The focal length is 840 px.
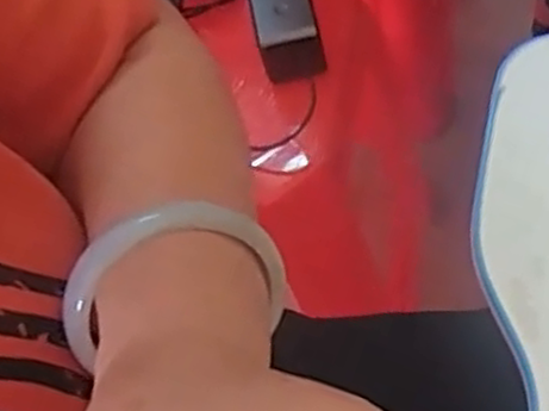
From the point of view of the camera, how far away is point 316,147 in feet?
2.180

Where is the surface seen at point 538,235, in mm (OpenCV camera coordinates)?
(132, 14, 403)

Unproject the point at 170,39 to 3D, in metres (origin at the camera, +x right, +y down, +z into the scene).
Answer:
(-0.041, -0.068, 0.365)

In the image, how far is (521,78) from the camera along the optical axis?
1.485 ft

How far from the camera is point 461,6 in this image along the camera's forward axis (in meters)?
1.386

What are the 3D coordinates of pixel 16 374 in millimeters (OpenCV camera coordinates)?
(-75, 50, 261)

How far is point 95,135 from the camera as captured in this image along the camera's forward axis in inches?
12.39

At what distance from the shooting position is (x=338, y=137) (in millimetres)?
680

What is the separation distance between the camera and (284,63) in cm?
68.8

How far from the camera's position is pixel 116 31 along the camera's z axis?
13.69 inches

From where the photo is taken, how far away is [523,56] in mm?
455

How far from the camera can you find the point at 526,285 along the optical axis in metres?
0.391
